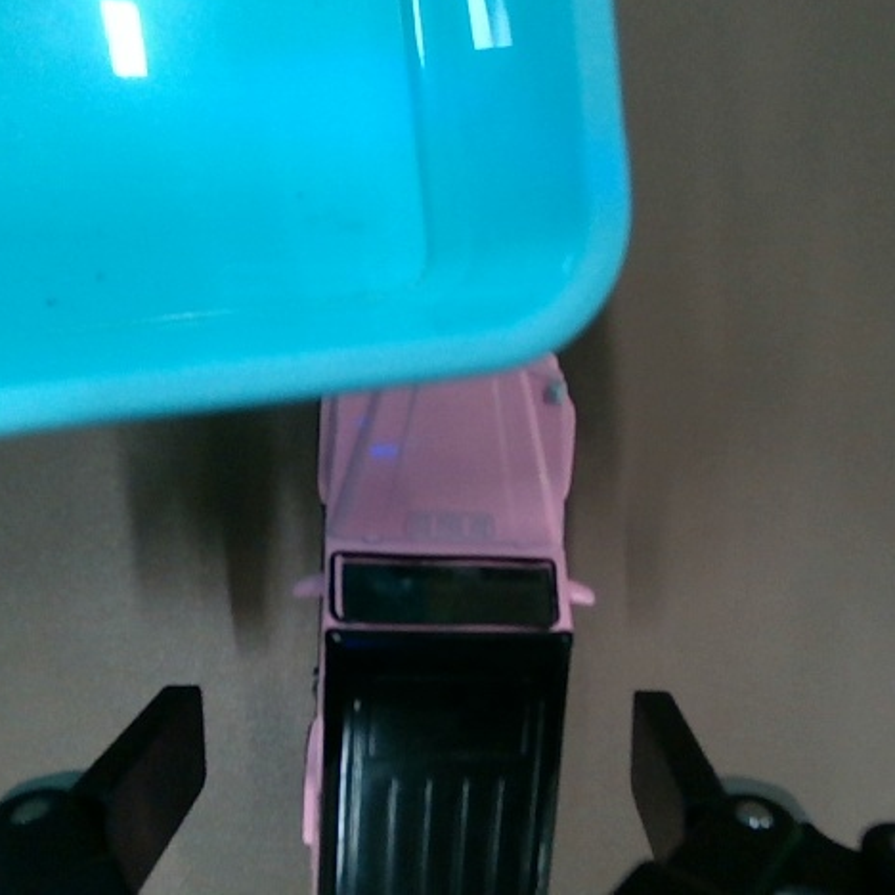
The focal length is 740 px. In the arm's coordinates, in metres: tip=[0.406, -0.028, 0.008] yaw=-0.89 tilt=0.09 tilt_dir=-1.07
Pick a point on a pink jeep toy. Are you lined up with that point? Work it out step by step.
Pink jeep toy: at (444, 589)
Spot straight below the gripper: (424, 708)
Gap right in the picture ≈ 0.003 m
Gap up in the picture ≈ 0.037 m
Picture right, in the arm's axes = (cos(yaw), sin(yaw)) = (cos(-0.89), sin(-0.89)) = (0.629, -0.777)
Picture up, in the arm's axes = (-sin(yaw), cos(yaw)) = (0.777, 0.629)
Move = gap right * picture right + gap up * picture up = 0.003 * (0.629, -0.777) + 0.037 * (0.777, 0.629) = (0.031, 0.021) m
Target = tip + move = (0.406, -0.028) + (0.031, 0.021) = (0.437, -0.007) m
Distance to move = sqrt(0.031^2 + 0.021^2) = 0.037 m
Lined up (within 0.02 m)? 0.037 >= 0.02, so no
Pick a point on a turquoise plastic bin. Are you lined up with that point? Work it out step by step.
Turquoise plastic bin: at (152, 196)
Spot straight below the gripper: (424, 708)
Gap right in the picture ≈ -0.053 m
Gap up in the picture ≈ 0.112 m
Picture right, in the arm's axes = (cos(yaw), sin(yaw)) = (cos(-0.89), sin(-0.89)) = (0.629, -0.777)
Picture up, in the arm's axes = (-sin(yaw), cos(yaw)) = (0.777, 0.629)
Move = gap right * picture right + gap up * picture up = -0.053 * (0.629, -0.777) + 0.112 * (0.777, 0.629) = (0.054, 0.112) m
Target = tip + move = (0.406, -0.028) + (0.054, 0.112) = (0.460, 0.084) m
Distance to move = sqrt(0.054^2 + 0.112^2) = 0.124 m
Lined up (within 0.02 m)? 0.124 >= 0.02, so no
